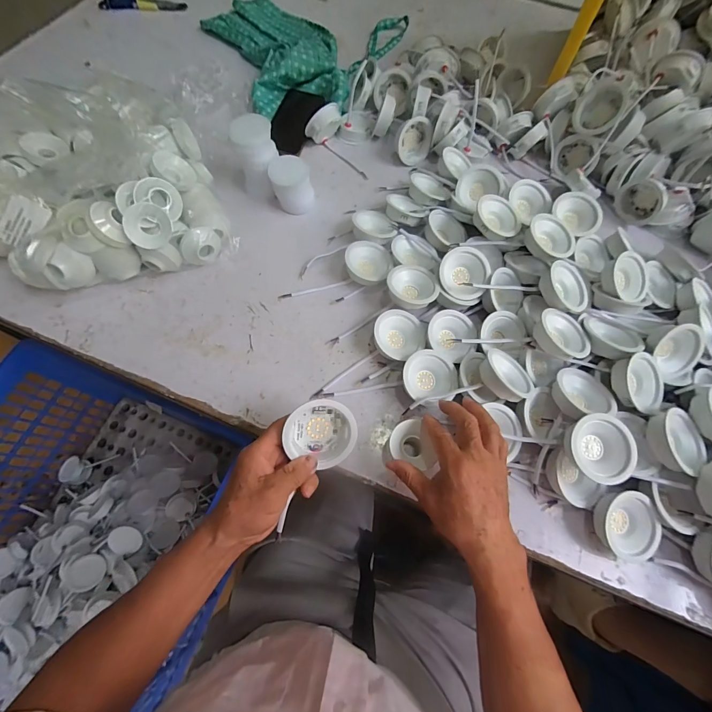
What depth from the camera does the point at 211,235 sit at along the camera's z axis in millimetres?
496

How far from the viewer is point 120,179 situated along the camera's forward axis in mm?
449

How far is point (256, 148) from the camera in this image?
522 mm

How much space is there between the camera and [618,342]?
1.434 ft

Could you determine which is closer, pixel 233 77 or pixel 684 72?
pixel 684 72

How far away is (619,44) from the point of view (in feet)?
1.93

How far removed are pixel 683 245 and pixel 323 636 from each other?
75.7 cm

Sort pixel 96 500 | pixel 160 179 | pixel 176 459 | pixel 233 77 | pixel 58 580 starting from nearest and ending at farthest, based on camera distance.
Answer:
pixel 160 179 < pixel 233 77 < pixel 58 580 < pixel 96 500 < pixel 176 459

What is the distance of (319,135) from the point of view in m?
0.60

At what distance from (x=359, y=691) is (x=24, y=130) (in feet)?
2.73

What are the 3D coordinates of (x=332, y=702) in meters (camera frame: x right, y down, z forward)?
(-0.017, 0.253, 0.249)

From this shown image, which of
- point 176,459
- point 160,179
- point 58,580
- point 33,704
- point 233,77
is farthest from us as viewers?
point 176,459

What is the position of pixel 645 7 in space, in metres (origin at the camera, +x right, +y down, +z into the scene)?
(0.509, -0.612, 0.597)

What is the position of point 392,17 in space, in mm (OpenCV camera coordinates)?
(82, -772, 775)

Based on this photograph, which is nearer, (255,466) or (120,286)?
(255,466)

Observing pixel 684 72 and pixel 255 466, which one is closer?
pixel 255 466

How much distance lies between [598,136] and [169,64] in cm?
78.9

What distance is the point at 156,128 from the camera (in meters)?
0.49

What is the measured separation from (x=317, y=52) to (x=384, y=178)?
0.32 m

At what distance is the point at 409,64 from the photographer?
69.8 centimetres

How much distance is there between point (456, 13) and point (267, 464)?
112.9 cm

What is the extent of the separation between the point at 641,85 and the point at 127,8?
1070 mm

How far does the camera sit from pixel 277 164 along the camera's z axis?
1.668 ft
